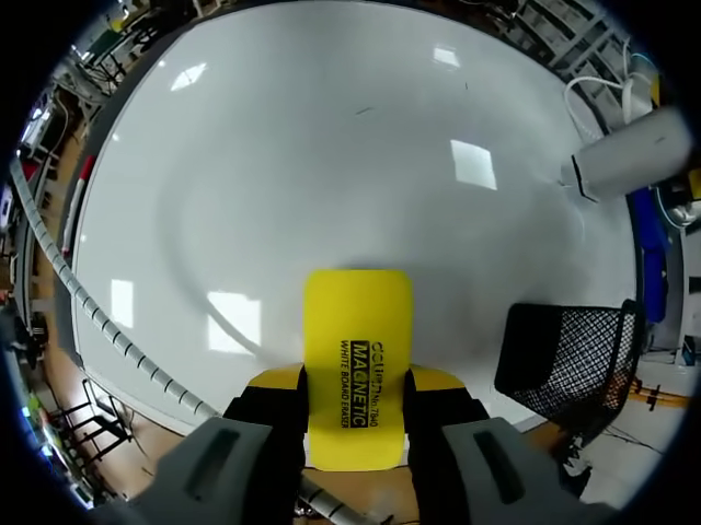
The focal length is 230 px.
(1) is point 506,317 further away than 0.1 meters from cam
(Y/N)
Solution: Y
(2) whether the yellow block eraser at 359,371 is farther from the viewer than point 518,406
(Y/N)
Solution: N
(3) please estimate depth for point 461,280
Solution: Estimated at 14.3 centimeters.
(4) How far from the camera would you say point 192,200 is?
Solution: About 13.3 centimeters from the camera.
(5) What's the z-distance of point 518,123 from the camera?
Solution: Its depth is about 16.6 centimeters.
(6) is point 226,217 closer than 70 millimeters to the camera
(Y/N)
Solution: N
